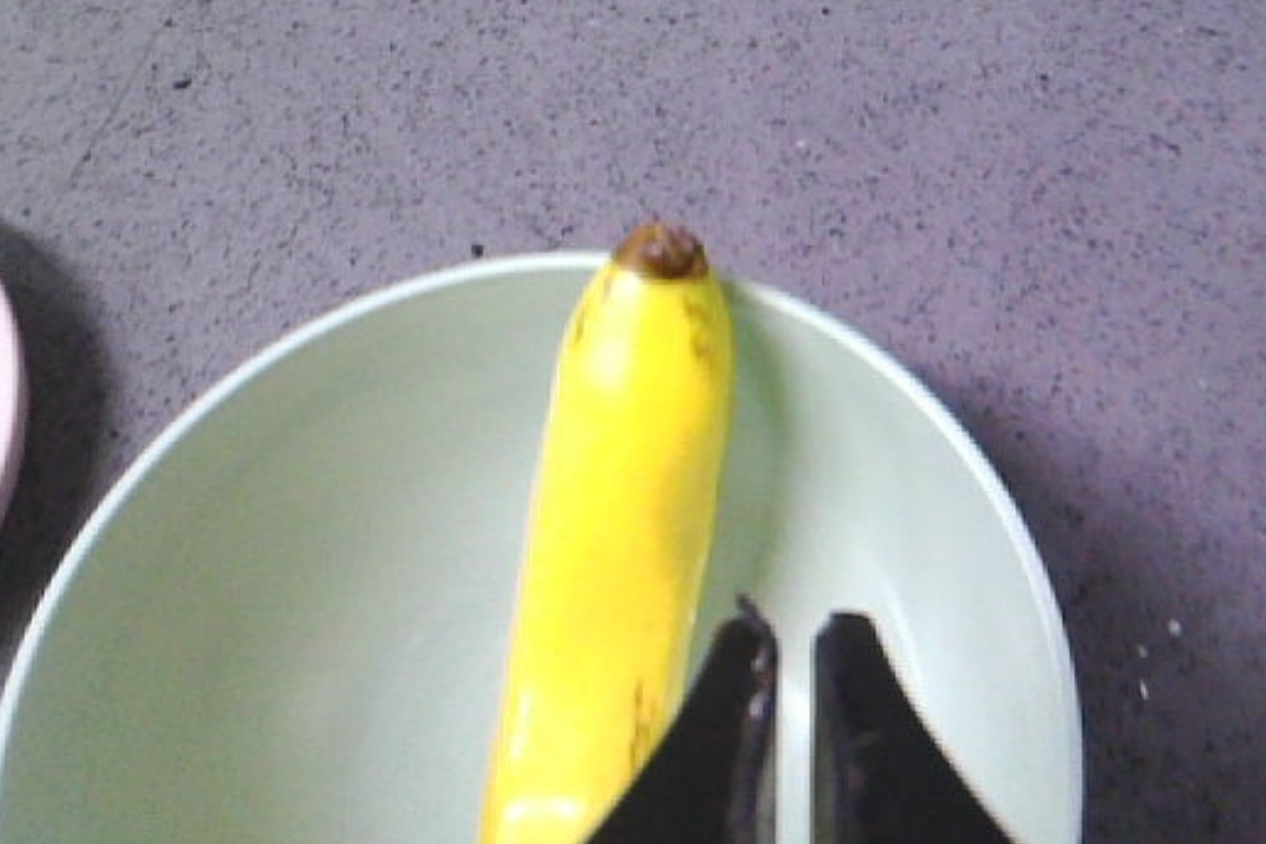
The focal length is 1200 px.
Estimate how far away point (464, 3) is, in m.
0.408
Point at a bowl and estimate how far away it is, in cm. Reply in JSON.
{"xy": [283, 624], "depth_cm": 27.3}
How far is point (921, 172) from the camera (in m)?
0.369
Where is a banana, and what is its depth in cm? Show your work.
Position in the image: (617, 526)
Endpoints: (522, 576), (699, 605)
Apparent size = sqrt((699 - 522)^2 + (605 - 576)^2) = 179 px
True size: about 3.8 cm
Distance = focal length * true size / apparent size = 1200 * 3.8 / 179 = 25.5 cm
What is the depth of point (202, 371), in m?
0.351
